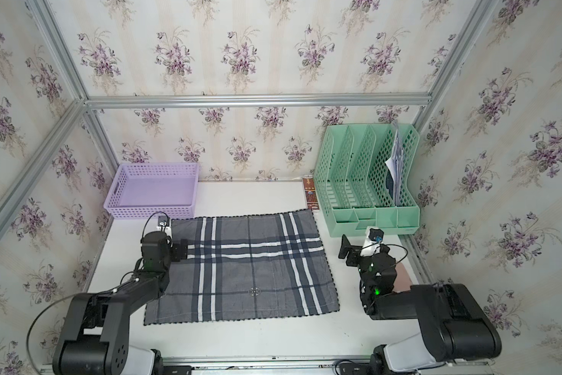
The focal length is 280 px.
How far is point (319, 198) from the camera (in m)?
1.16
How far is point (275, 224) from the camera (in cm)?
108.6
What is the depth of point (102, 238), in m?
1.09
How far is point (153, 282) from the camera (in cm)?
64.1
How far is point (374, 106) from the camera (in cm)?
102.1
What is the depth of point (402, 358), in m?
0.60
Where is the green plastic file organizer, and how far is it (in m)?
(366, 178), 1.090 m
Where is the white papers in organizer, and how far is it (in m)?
(393, 165), 0.936 m
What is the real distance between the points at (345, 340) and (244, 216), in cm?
54.5
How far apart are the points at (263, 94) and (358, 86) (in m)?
0.33
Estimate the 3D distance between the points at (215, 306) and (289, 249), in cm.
32.7
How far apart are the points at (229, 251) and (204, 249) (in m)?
0.09
